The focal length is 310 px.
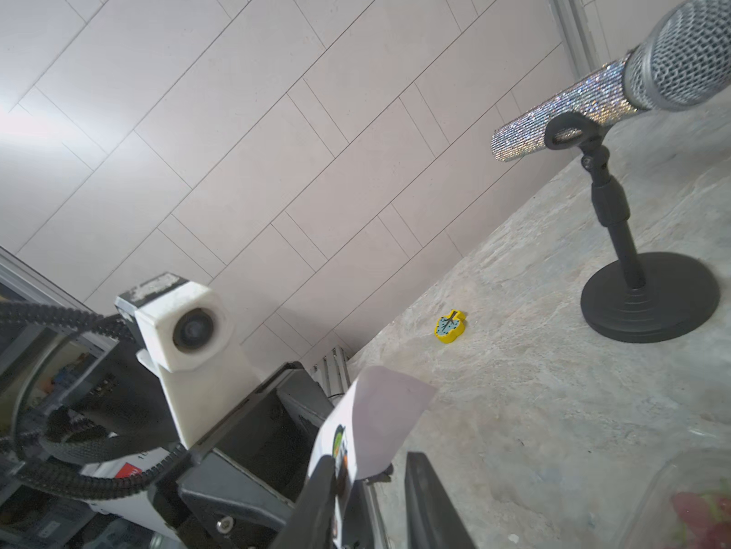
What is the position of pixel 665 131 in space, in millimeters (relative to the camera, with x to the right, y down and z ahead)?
(479, -211, 494)

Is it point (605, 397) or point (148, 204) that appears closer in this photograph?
point (605, 397)

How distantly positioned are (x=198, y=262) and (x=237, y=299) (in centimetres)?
10.2

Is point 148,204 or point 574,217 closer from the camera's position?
point 574,217

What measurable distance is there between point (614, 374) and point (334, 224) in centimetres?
50.5

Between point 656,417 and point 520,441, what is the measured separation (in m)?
0.12

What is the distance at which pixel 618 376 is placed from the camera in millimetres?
304

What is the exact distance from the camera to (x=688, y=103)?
177 millimetres

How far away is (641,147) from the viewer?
19.99 inches

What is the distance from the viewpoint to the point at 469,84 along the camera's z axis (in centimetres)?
60.3

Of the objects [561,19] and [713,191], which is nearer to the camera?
[713,191]

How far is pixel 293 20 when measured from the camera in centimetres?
53.4

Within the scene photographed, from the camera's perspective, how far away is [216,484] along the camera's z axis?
5.49 inches

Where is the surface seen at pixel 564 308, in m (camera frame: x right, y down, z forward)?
(0.263, 0.043, 0.399)

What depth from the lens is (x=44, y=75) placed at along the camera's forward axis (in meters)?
0.51

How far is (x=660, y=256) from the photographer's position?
34.4cm

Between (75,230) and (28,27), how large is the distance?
11.20 inches
